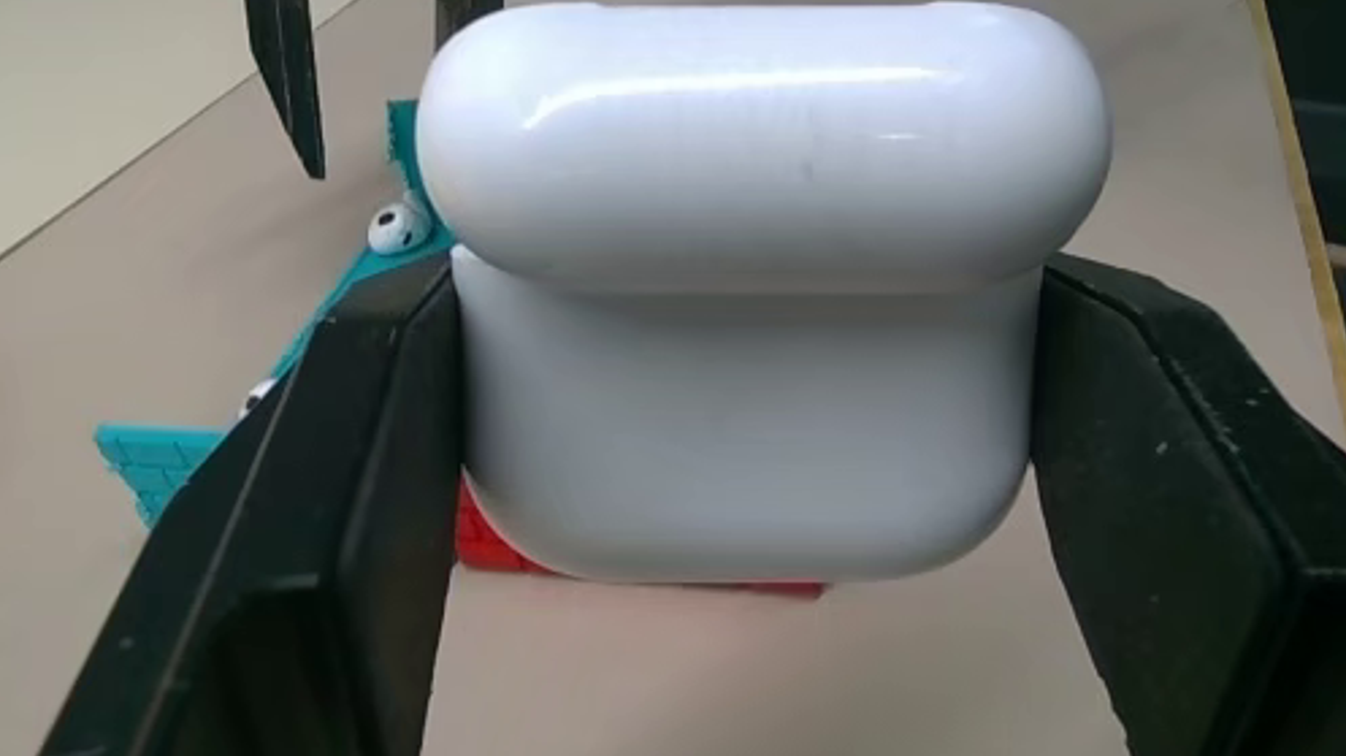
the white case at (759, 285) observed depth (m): 0.078
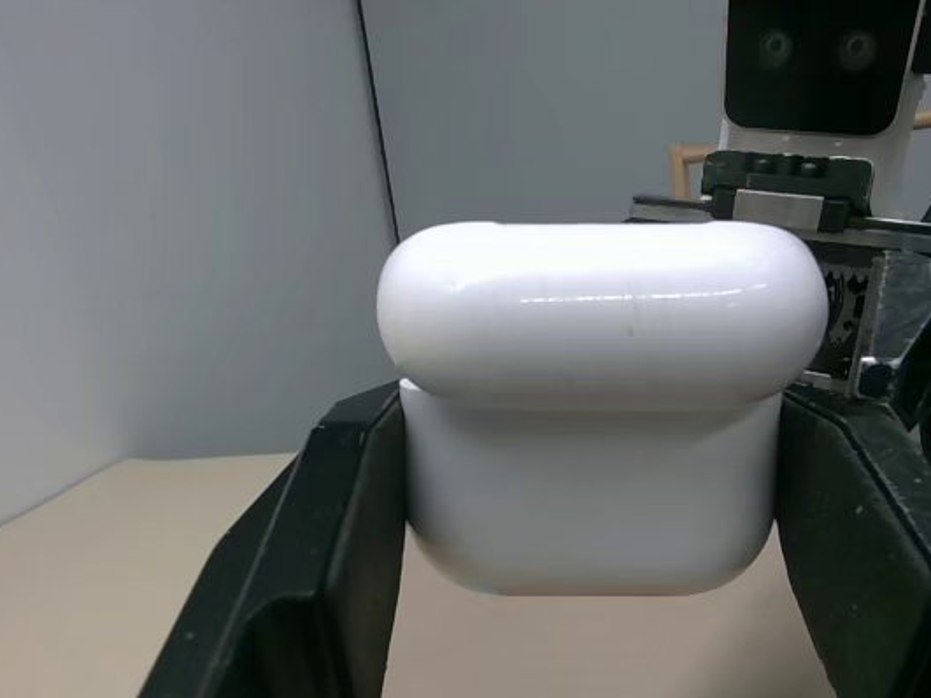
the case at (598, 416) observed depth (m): 0.084
